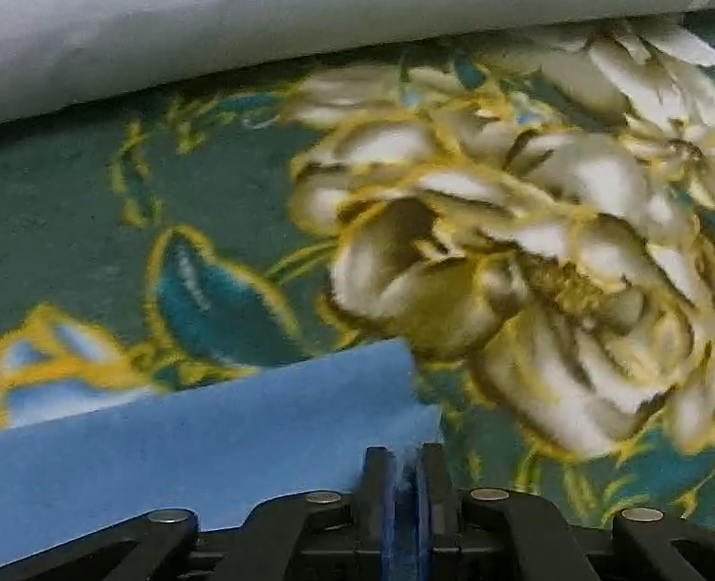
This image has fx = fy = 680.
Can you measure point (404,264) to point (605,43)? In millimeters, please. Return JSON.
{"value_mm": 229}
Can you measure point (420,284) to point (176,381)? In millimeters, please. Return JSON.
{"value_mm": 89}
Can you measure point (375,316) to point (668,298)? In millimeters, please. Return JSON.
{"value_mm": 131}
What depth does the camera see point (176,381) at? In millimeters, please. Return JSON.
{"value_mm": 197}
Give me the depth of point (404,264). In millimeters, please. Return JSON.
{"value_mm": 240}
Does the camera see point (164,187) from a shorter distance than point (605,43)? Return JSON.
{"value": true}
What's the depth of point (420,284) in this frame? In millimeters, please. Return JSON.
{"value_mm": 237}
